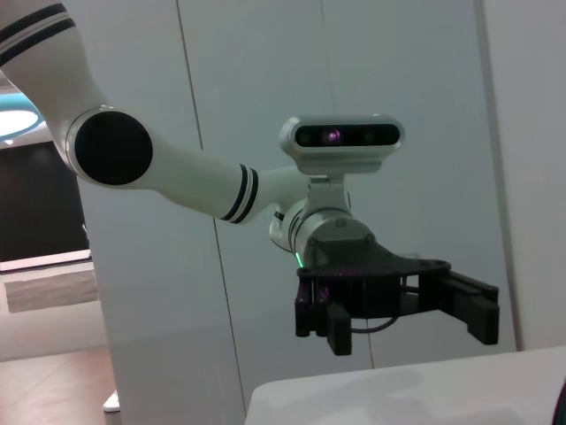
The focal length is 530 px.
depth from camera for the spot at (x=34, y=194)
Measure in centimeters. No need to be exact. approximately 451 cm
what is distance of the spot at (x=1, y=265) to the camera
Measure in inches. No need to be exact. approximately 180 in
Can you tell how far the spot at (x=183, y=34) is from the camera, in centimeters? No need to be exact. approximately 148 cm
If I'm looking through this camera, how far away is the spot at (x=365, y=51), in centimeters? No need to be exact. approximately 141 cm
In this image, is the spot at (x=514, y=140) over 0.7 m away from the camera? yes
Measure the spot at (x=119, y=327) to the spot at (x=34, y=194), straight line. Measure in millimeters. approximately 3376 mm
